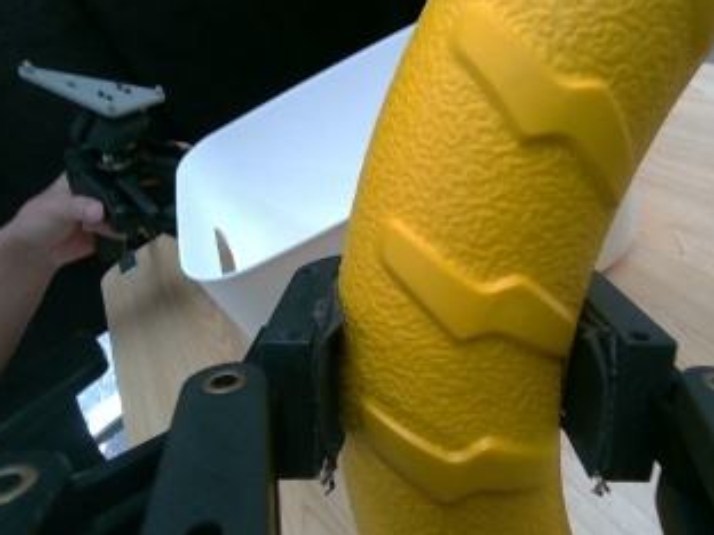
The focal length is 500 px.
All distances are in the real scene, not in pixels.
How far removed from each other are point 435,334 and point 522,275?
0.54 inches

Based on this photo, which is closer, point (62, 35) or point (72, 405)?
point (72, 405)

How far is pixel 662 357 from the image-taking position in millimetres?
65

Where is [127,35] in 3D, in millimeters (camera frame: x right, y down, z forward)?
(-505, -514, 1142)

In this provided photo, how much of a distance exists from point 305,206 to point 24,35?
1.00 meters

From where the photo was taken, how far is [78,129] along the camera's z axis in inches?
15.46

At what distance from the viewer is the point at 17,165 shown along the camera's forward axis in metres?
1.14

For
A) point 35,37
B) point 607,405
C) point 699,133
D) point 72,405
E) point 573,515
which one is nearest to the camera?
point 607,405

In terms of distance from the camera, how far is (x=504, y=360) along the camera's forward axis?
6.6 centimetres

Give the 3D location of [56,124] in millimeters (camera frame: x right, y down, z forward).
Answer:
(-652, -312, 1141)

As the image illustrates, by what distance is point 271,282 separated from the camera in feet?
0.75

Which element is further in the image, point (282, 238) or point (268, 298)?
point (282, 238)

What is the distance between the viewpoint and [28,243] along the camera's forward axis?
0.44m

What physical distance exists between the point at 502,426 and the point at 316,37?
141.9cm

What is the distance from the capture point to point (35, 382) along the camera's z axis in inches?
20.57

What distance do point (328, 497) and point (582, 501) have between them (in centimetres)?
14.4

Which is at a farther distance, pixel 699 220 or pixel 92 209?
pixel 92 209

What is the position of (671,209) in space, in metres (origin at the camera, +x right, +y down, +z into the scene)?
(0.224, -0.042, 0.334)

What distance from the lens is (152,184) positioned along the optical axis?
0.44m

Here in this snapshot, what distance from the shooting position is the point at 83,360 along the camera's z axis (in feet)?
1.72

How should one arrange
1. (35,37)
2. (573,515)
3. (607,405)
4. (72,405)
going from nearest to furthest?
(607,405) < (573,515) < (72,405) < (35,37)

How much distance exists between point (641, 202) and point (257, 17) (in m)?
1.16

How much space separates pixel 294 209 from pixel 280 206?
0.01m
